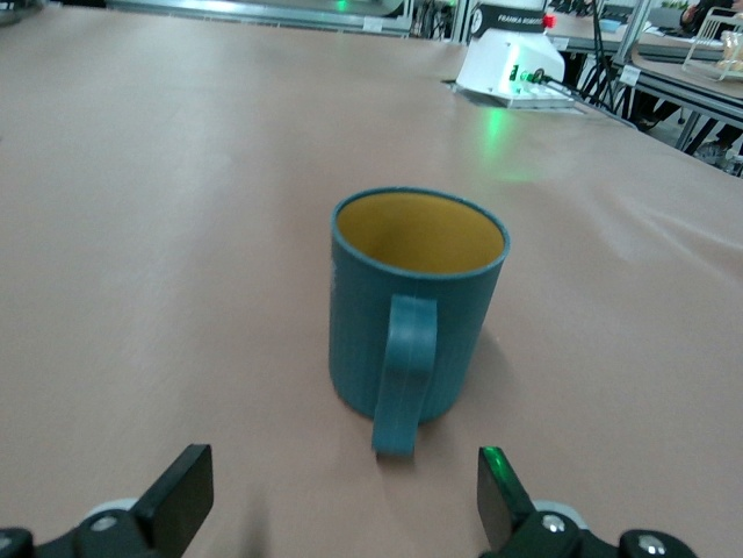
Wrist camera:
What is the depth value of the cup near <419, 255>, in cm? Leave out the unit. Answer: 24.0
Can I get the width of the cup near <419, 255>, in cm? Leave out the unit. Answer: 6.9
